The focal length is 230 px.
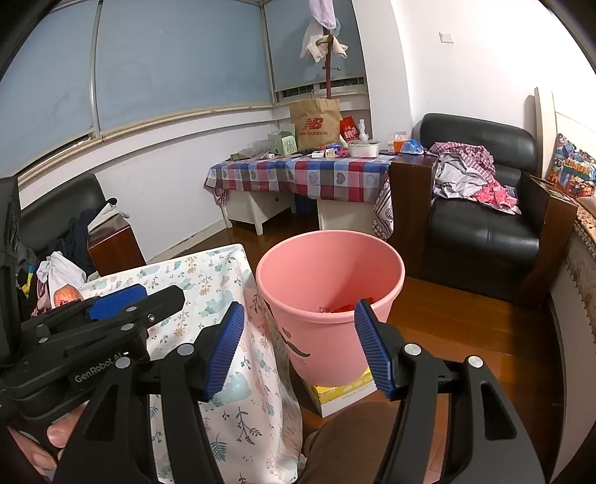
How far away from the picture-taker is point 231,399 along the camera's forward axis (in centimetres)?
19.3

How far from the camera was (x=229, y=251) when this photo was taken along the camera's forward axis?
1.529ft

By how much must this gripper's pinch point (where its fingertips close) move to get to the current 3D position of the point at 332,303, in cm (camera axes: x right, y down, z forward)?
(7.3, 9.2, 36.4)

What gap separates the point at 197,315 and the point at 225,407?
17.2cm

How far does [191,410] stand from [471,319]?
1029 mm

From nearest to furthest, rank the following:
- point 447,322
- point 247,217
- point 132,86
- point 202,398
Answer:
point 202,398, point 447,322, point 132,86, point 247,217

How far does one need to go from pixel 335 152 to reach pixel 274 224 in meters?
0.773

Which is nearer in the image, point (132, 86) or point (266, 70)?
point (132, 86)

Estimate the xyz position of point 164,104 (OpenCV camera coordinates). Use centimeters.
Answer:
(-89.2, -93.4, 110.8)

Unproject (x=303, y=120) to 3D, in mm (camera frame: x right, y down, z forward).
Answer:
(26, -825, 1355)

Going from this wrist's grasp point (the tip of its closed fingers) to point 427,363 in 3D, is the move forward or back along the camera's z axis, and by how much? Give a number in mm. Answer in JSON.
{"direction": "back", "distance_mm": 64}

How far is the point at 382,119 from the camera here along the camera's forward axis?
128.8 centimetres

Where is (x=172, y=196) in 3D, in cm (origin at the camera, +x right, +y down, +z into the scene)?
(-88.4, -34.4, 140.3)

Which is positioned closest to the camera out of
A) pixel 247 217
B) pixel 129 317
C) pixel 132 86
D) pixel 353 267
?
pixel 129 317

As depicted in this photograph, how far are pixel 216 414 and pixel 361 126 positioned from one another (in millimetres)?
1322

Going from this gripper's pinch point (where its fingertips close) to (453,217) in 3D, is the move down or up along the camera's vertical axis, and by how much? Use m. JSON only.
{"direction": "up", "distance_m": 0.148}

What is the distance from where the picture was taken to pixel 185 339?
0.281m

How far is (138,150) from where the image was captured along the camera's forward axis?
3.606 ft

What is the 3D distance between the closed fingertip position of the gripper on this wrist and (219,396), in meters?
0.170

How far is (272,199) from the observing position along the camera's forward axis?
5.481 ft

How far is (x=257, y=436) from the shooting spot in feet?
0.504

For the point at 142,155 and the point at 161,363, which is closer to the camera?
the point at 161,363

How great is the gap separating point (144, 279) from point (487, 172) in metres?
1.455

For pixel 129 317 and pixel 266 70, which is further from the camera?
pixel 266 70

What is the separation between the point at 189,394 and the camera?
2.12 inches

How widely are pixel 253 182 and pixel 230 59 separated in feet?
3.826

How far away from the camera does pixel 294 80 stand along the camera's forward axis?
1647mm
